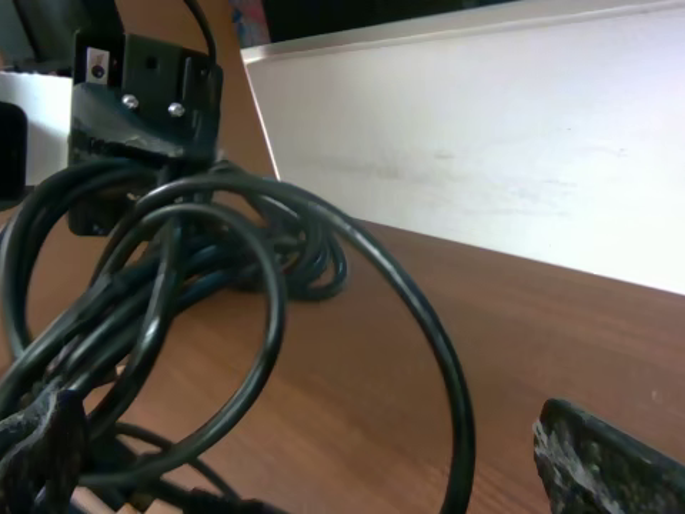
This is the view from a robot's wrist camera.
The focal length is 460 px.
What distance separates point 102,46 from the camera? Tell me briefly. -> I'd say 214 millimeters.
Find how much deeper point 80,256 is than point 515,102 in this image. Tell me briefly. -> It's 229 millimeters deeper.
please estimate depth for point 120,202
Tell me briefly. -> Point 120,202 sits about 210 millimeters away.
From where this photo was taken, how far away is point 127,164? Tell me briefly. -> It's 182 millimeters away.
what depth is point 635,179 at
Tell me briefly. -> I'd estimate 624 millimeters.
